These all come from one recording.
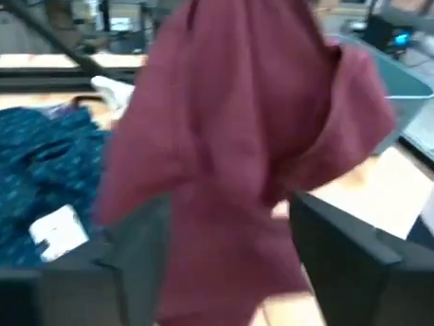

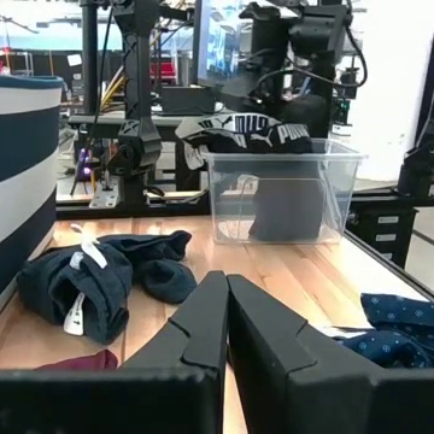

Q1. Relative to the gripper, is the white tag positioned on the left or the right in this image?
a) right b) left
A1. b) left

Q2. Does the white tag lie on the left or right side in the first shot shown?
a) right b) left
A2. b) left

